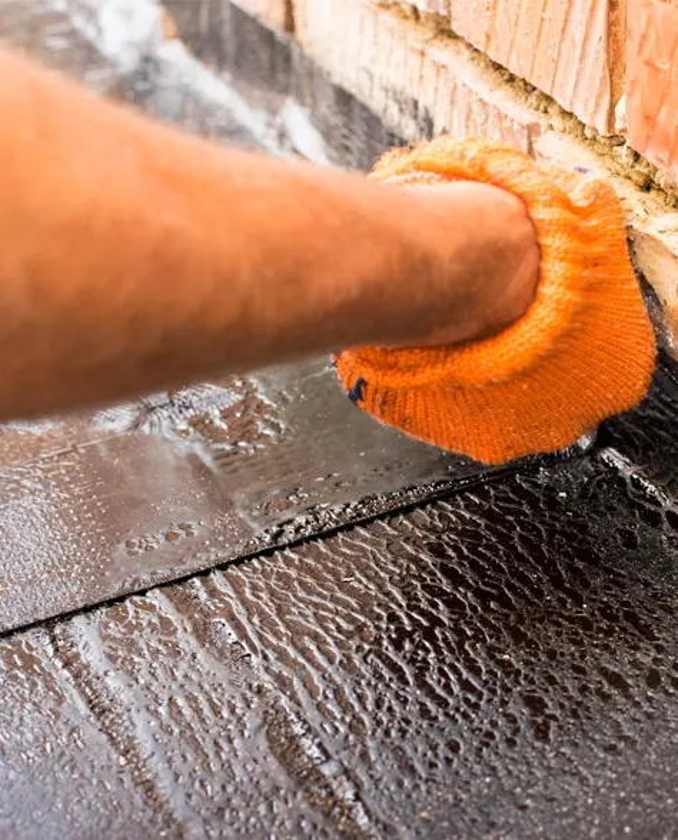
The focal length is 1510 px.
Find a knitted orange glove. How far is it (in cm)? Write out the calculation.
Position in the image: (538, 349)
Edges: (472, 455), (575, 175)
Size in the image = sqrt((575 - 472)^2 + (455 - 175)^2) = 298 px
True size: about 11.5 cm
Depth = focal length * true size / size in the image = 1510 * 11.5 / 298 = 58.3 cm
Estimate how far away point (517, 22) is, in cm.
72.5
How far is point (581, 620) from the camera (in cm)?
58.1
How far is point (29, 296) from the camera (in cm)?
41.5
